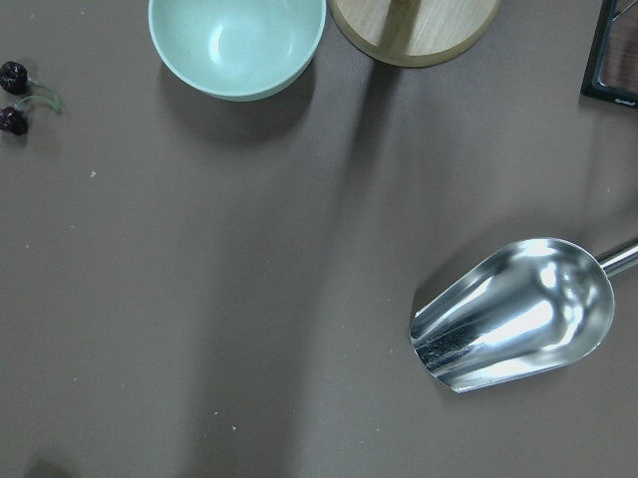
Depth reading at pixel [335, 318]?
0.383 m
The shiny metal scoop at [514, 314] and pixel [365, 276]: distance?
0.120 m
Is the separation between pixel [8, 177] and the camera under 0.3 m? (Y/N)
N
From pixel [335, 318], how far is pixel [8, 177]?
0.309 m
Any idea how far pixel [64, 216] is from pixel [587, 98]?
0.457 m
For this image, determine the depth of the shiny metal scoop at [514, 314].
0.360 m
